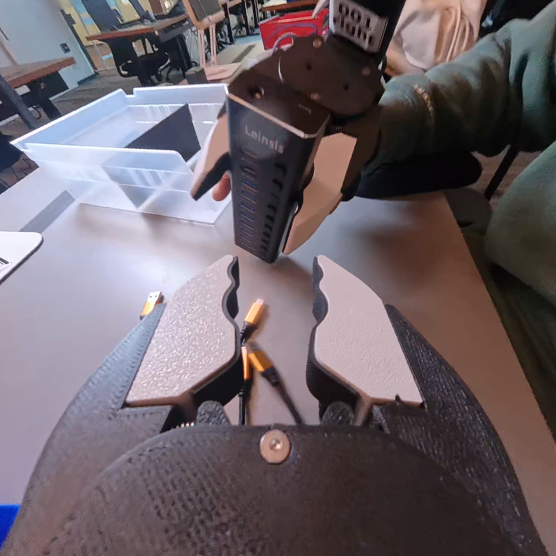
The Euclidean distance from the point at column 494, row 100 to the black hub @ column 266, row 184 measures 0.307 m.
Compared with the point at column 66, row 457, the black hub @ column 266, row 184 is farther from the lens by 0.109 m.
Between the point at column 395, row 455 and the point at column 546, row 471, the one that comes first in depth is the point at column 395, row 455.
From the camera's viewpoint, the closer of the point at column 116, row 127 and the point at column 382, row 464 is the point at column 382, row 464.
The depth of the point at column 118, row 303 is 0.267 m.
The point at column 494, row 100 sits 0.278 m from the camera.
